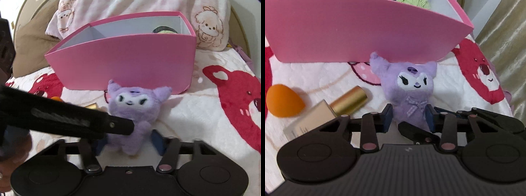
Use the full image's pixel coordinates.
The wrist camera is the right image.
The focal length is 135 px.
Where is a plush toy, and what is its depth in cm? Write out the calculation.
Pixel: (409, 89)
Edges: (397, 123), (403, 62)
Span in the image = √((403 - 397)² + (123 - 62)²) = 61 px
True span ≈ 7.9 cm
Depth = focal length × true span / span in the image = 135 × 7.9 / 61 = 17.5 cm
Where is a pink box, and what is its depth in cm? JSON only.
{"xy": [363, 37], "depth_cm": 14.3}
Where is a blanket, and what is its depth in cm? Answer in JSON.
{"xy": [451, 91], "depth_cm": 23.8}
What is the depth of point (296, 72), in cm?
14.0
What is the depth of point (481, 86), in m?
0.285
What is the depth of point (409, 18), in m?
0.133
